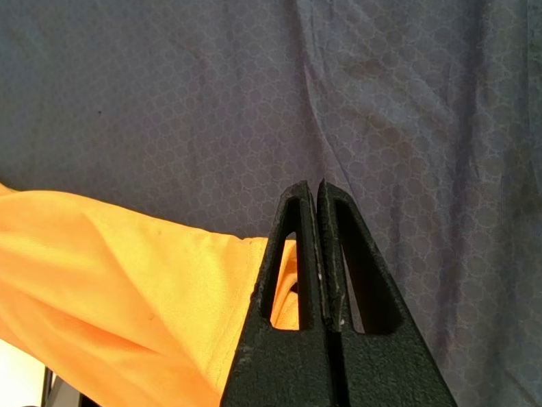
Comparing the spot at pixel column 135, row 236 with the spot at pixel column 413, row 32, the nearer to the camera is the spot at pixel column 413, row 32.
Between the garment at column 76, row 278 and the spot at pixel column 166, row 375, the distance is 7.7 cm.
The spot at pixel column 166, row 375 appears at a camera distance of 24.7 cm.
Comparing the spot at pixel column 525, row 136 and the spot at pixel column 96, row 25, the more distant object is the spot at pixel column 96, row 25.
